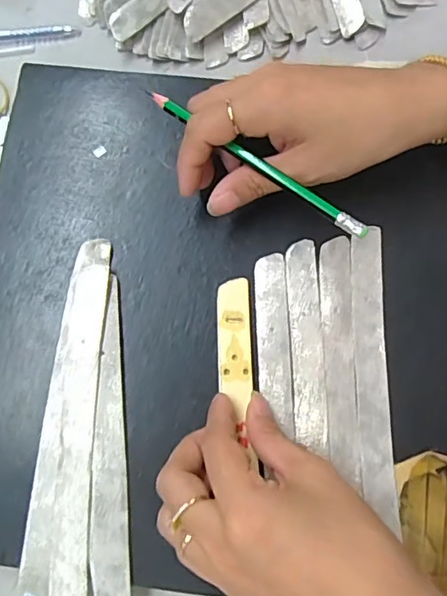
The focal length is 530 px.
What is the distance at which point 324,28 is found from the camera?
1.208ft

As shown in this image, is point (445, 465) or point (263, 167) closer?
point (263, 167)

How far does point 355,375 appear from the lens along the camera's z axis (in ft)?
1.02

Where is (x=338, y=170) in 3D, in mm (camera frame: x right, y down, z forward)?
(61, -67, 276)

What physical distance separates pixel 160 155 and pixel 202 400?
0.15 metres

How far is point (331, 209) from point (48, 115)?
7.64 inches

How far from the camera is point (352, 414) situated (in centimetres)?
31.0

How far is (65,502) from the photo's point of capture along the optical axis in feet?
0.96

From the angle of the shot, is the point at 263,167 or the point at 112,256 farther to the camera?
the point at 112,256

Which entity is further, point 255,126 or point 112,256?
point 112,256

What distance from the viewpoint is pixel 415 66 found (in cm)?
27.8

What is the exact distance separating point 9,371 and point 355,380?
0.20m

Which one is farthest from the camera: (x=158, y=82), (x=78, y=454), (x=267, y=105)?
(x=158, y=82)

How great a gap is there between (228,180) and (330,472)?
0.513 feet

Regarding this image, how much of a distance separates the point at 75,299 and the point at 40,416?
7.0 cm

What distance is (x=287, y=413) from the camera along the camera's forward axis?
1.012 feet

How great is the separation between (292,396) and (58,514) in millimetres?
143

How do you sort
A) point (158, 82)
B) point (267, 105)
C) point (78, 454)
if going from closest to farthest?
point (267, 105) < point (78, 454) < point (158, 82)

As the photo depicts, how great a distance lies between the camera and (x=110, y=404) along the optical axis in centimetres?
30.4

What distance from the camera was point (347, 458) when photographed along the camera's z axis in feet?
1.00

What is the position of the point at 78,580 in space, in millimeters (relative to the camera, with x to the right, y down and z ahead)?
(-77, 148, 291)

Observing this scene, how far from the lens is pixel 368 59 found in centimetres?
37.2

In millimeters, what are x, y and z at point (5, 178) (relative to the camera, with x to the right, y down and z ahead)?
(-137, -75, 325)
